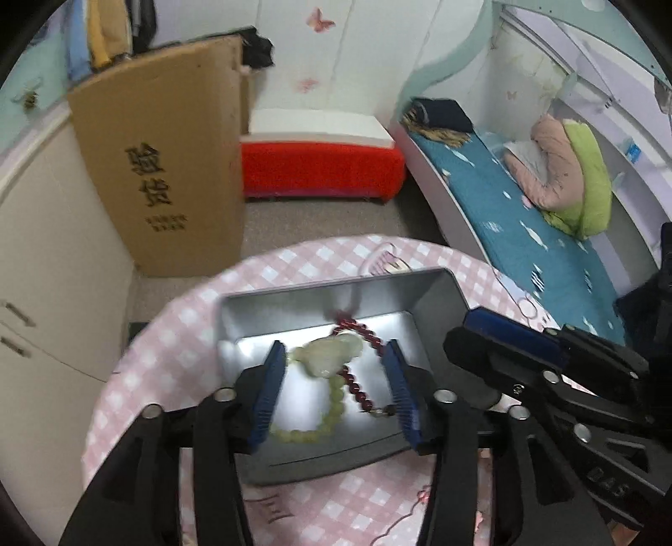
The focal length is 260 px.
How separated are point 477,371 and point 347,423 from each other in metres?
0.104

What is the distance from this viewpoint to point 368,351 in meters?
0.188

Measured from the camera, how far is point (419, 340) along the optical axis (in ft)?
0.659

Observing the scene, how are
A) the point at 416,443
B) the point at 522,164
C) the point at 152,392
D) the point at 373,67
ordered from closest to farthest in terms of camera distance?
the point at 416,443 < the point at 152,392 < the point at 373,67 < the point at 522,164

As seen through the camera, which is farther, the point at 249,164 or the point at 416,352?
the point at 249,164

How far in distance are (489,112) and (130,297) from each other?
2187 mm

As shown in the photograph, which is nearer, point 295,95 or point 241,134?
point 241,134

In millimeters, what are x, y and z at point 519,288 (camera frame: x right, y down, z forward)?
(227, 9, 265)

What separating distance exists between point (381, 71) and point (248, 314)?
1.407 m

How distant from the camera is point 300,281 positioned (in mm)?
217

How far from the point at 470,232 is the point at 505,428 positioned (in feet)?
2.957

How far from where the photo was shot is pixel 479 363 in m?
0.094

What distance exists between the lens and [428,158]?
1.022 meters

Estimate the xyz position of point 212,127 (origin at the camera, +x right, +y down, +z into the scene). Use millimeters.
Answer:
(-303, -374, 497)

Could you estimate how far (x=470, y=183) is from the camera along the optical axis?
94.4 cm

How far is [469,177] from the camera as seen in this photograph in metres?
0.973

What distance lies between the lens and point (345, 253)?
0.787 ft
